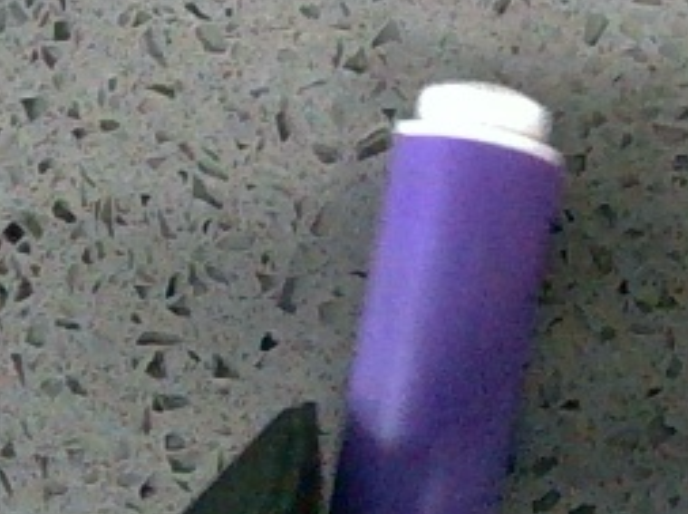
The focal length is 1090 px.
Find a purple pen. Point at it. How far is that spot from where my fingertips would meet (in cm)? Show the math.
Where the fingertips would meet: at (551, 453), depth ≈ 10.2 cm
Purple pen: at (471, 197), depth ≈ 9.0 cm
Forward = object depth - fingertip depth = 9.0 - 10.2 = -1.2 cm
Right of the fingertips ≈ -0.8 cm
Down from the fingertips ≈ -2.4 cm
Straight-line distance = √(forward² + right² + down²) = √((-1.2)² + (-0.8)² + (-2.4)²) = 2.8 cm
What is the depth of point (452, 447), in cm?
9.2
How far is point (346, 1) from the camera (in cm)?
10.8
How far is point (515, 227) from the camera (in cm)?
9.2
